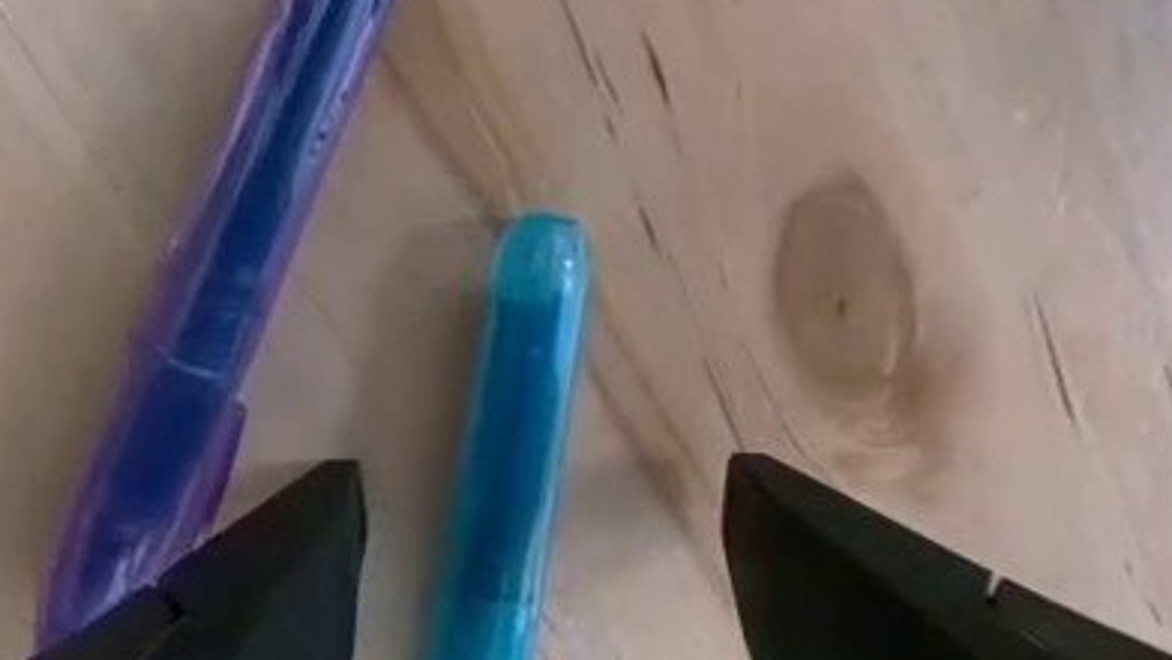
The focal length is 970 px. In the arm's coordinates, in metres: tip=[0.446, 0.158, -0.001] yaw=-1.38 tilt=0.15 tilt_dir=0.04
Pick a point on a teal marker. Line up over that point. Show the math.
Teal marker: pixel (493, 508)
Where the gripper would land: (554, 489)
Gap right in the image ≈ -0.007 m
Gap up in the image ≈ -0.001 m
Image right, in the arm's axes = (cos(yaw), sin(yaw)) = (cos(-1.38), sin(-1.38)) = (0.190, -0.982)
Image up, in the arm's axes = (-sin(yaw), cos(yaw)) = (0.982, 0.190)
Move = gap right × image right + gap up × image up = -0.007 × (0.190, -0.982) + (-0.001) × (0.982, 0.190) = (-0.002, 0.007) m
New position = tip + move = (0.446, 0.158) + (-0.002, 0.007) = (0.444, 0.165) m
Length of the move = √((-0.002)² + 0.007²) = 0.007 m
Lined up before moving (within 0.02 m)? 0.007 < 0.02, so yes
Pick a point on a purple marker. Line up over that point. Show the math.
Purple marker: pixel (229, 253)
Where the gripper would land: (554, 489)
Gap right in the image ≈ -0.034 m
Gap up in the image ≈ 0.028 m
Image right, in the arm's axes = (cos(yaw), sin(yaw)) = (cos(-1.38), sin(-1.38)) = (0.190, -0.982)
Image up, in the arm's axes = (-sin(yaw), cos(yaw)) = (0.982, 0.190)
Move = gap right × image right + gap up × image up = -0.034 × (0.190, -0.982) + 0.028 × (0.982, 0.190) = (0.021, 0.039) m
New position = tip + move = (0.446, 0.158) + (0.021, 0.039) = (0.467, 0.197) m
Length of the move = √(0.021² + 0.039²) = 0.044 m
Lined up before moving (within 0.02 m)? 0.044 ≥ 0.02, so no
